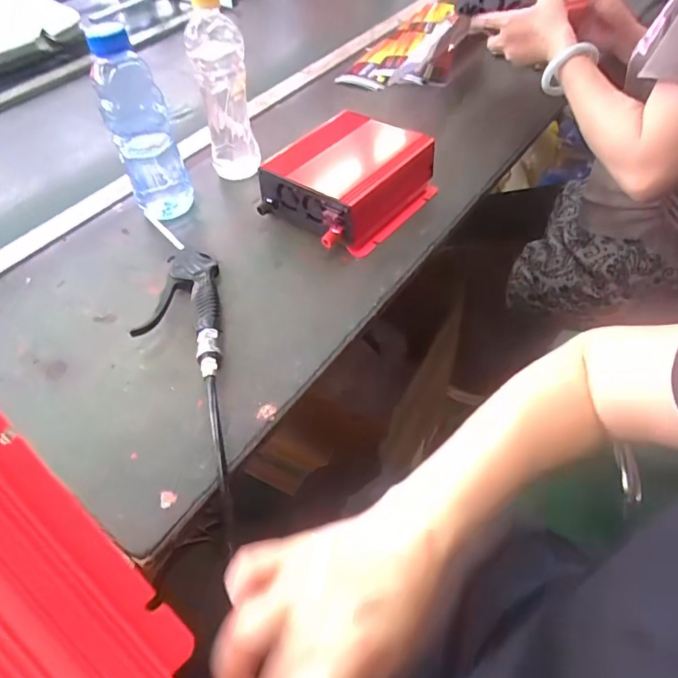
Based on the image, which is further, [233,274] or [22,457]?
[233,274]

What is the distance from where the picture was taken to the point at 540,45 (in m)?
0.685

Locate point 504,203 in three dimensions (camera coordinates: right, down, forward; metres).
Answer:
(0.309, -0.253, 0.941)

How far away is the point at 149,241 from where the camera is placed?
23.77 inches

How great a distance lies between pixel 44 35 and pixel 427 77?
26.86 inches

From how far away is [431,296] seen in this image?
108.3cm

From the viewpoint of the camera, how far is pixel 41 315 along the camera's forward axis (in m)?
0.531

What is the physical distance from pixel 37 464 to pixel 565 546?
44.6 cm

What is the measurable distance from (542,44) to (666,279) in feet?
1.189

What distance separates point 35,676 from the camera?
17.7cm

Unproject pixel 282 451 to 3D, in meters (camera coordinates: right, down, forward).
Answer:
(-0.103, 0.207, 0.930)

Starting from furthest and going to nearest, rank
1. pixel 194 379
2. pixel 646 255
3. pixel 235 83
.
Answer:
pixel 646 255
pixel 235 83
pixel 194 379

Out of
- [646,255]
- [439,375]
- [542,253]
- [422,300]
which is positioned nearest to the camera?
[646,255]

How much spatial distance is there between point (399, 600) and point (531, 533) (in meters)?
0.273

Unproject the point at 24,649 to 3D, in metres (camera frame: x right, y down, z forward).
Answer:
(-0.111, 0.110, 0.178)

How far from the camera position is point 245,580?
0.260 meters

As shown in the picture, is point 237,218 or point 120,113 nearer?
point 120,113

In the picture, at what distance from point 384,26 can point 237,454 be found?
886 mm

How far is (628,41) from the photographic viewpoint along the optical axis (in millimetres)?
825

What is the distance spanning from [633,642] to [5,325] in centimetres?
58.4

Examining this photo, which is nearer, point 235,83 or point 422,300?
point 235,83

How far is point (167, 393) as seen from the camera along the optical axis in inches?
18.43

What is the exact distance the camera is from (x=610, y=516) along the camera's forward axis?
1019 mm
